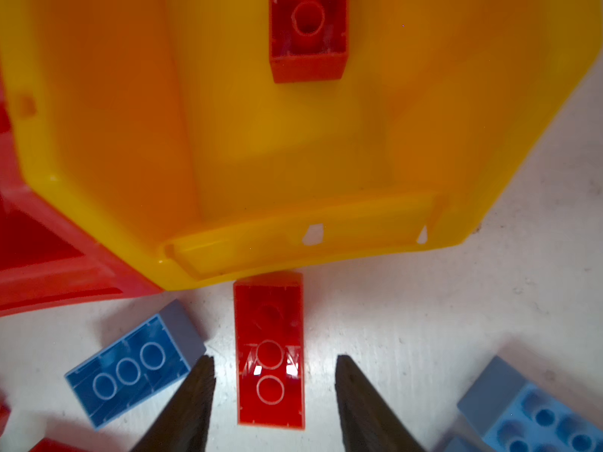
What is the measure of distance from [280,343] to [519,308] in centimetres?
11.6

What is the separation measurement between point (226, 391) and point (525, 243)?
16.9cm

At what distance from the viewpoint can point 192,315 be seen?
139 mm

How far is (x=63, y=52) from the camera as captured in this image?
0.058 meters

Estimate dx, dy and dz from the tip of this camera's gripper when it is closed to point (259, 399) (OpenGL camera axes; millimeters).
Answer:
(-9, -29, -28)

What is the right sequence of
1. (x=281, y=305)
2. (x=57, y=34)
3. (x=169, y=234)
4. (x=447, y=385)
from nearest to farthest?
(x=57, y=34) → (x=169, y=234) → (x=281, y=305) → (x=447, y=385)

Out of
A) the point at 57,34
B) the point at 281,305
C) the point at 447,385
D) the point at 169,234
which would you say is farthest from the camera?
the point at 447,385

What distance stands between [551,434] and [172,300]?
7.17 inches

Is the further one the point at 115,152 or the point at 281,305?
the point at 281,305

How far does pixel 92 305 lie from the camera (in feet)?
0.454

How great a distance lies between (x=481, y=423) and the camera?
0.125 meters

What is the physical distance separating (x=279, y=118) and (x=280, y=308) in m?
0.086

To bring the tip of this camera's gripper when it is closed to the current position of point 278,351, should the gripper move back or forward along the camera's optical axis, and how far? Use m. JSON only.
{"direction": "forward", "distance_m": 0.027}

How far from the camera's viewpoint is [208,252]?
9.0cm

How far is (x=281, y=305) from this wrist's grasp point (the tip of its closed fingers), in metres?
0.029

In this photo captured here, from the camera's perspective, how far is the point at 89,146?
2.44 inches

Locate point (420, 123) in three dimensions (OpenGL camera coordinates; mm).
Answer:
(42, 35, -98)

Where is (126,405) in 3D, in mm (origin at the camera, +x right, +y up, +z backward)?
(-89, -86, -120)

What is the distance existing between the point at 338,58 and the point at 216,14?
0.212 feet

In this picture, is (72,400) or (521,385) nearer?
(521,385)

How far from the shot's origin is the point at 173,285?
99 millimetres

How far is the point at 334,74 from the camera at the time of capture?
11.6 centimetres

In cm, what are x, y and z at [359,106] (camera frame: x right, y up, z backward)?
(2.7, 5.3, -12.5)

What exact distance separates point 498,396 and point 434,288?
0.049m

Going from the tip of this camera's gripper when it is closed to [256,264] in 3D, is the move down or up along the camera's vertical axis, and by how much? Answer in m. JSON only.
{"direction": "up", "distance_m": 0.035}

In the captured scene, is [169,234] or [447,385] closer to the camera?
[169,234]

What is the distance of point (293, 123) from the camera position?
125 mm
